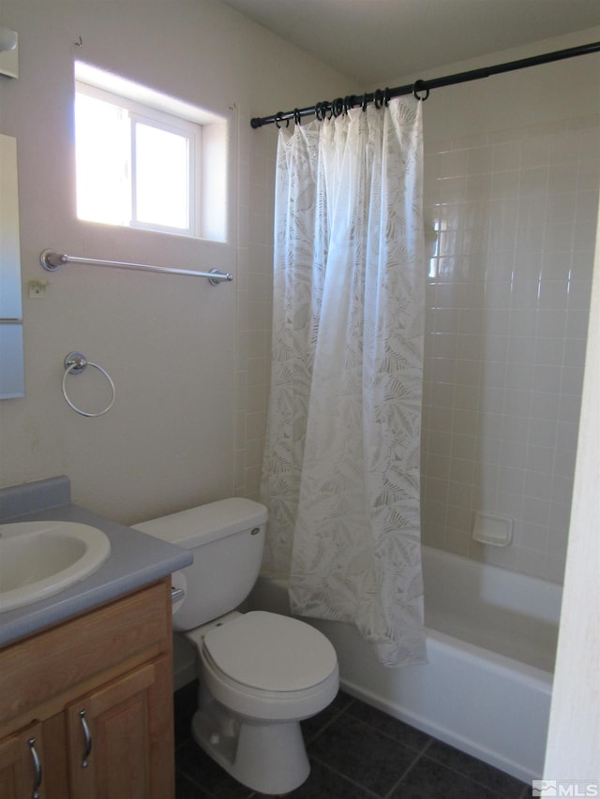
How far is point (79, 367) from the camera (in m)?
1.66
